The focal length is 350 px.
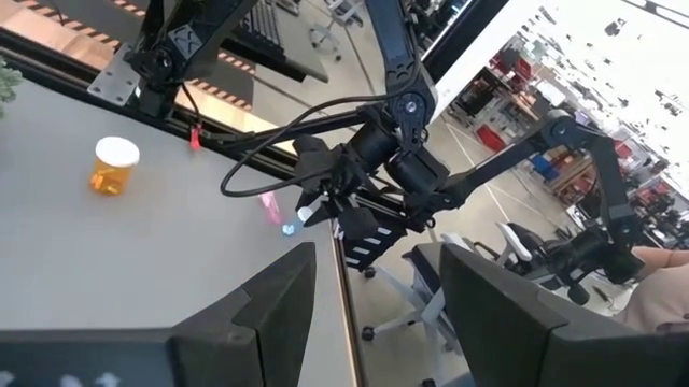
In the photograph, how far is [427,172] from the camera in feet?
1.57

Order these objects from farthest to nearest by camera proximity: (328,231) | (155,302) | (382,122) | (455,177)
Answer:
(455,177)
(328,231)
(382,122)
(155,302)

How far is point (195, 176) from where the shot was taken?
55.0 centimetres

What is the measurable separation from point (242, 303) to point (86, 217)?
0.45 m

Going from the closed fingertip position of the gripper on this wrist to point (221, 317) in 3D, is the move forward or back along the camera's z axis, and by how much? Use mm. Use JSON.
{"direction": "back", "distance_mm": 48}

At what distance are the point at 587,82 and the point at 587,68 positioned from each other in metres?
0.18

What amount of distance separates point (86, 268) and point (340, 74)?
3810 millimetres

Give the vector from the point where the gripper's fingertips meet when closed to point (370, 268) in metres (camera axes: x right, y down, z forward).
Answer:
(0.120, 0.381, 1.838)

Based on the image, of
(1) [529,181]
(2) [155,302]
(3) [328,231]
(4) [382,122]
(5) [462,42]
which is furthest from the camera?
(1) [529,181]

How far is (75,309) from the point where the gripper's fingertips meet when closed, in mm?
376

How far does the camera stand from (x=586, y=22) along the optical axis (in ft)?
14.38

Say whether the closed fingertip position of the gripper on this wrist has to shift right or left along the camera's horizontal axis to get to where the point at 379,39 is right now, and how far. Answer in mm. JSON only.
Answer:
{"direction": "right", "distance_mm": 28}

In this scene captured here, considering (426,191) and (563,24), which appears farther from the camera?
(563,24)

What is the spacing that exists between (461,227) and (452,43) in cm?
267.2

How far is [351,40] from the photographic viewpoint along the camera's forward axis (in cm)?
471.6

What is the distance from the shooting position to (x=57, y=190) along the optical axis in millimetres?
407

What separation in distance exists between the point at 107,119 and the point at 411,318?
5.145ft

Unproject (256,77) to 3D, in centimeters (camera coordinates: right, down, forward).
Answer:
(-71.8, -94.0, 275.0)

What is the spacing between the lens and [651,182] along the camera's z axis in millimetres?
4192

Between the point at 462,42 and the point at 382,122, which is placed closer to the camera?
the point at 382,122

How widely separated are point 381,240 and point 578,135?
1.503 ft

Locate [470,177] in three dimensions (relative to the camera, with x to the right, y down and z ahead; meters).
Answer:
(0.262, -0.040, 0.739)

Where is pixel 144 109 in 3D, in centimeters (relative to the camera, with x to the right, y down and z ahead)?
(-32.3, -14.0, 55.1)

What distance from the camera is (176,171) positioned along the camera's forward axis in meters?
0.53

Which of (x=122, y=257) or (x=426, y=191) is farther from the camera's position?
(x=426, y=191)

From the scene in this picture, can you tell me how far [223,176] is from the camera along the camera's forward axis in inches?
23.06

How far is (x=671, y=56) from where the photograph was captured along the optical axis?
3.91 m
